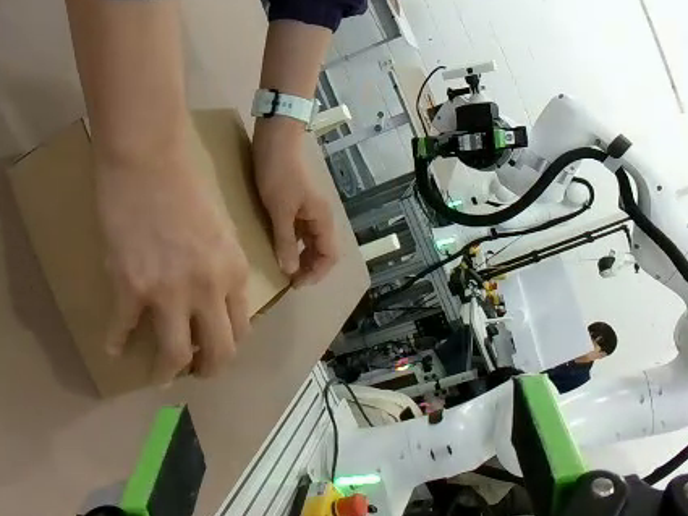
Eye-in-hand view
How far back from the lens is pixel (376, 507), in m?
Roughly 0.930 metres.
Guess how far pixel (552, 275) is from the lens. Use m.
2.755 metres, roughly.
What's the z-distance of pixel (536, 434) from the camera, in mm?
124 millimetres from the camera.
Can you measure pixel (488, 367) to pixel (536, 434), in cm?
It comes to 262.7 centimetres.
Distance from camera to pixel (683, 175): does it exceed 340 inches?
no
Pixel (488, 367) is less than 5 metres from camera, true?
yes
